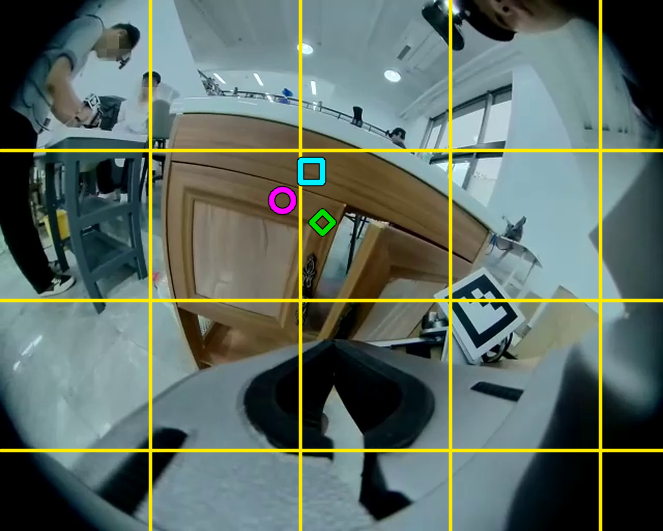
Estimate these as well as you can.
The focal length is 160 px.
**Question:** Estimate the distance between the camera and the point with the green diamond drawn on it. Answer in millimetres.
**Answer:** Around 204 millimetres.

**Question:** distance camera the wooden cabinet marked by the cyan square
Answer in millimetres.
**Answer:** Around 177 millimetres.

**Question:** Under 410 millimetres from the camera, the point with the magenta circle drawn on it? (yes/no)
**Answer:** Yes.

